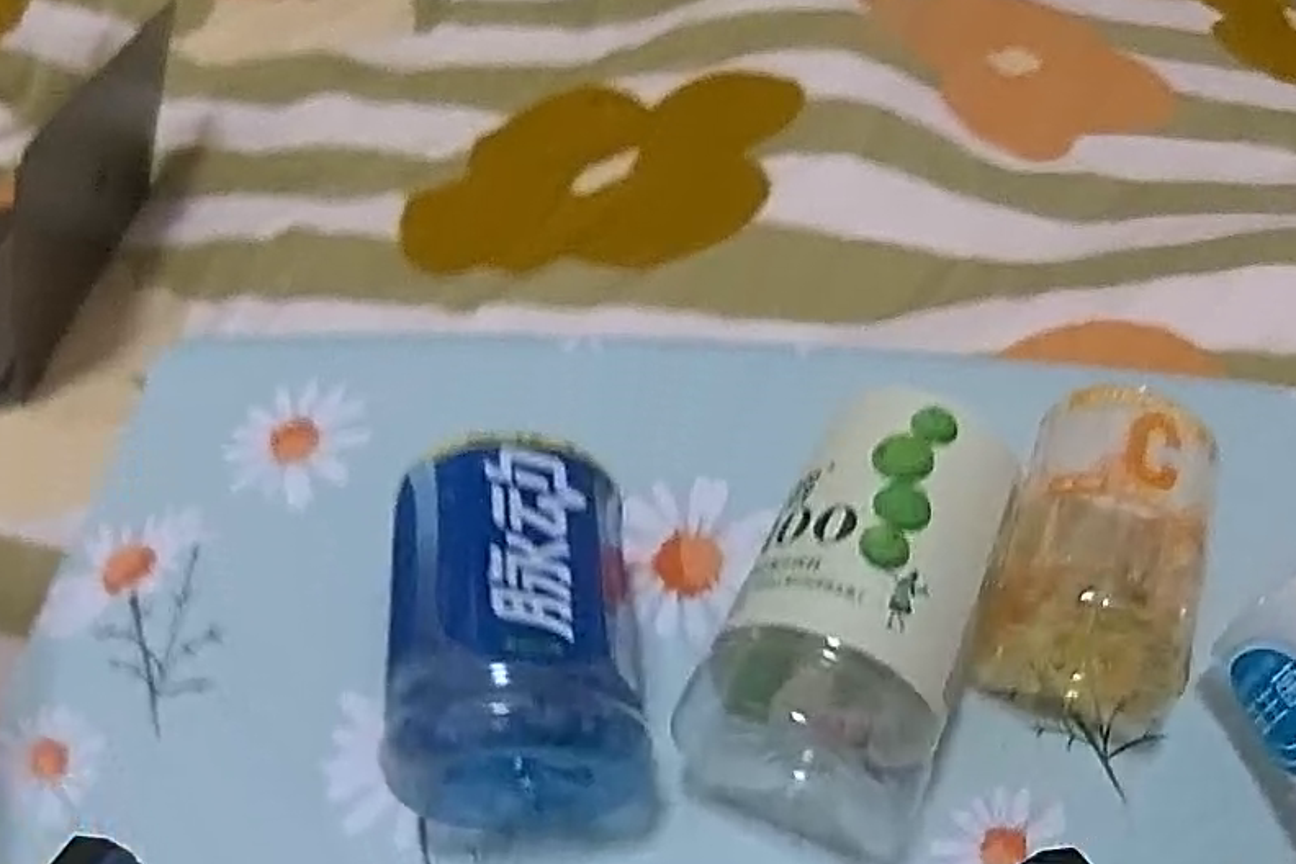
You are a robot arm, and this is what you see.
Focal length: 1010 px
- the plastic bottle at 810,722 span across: 56 mm
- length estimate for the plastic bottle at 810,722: 121 mm
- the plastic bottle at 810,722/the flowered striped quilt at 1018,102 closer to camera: The plastic bottle
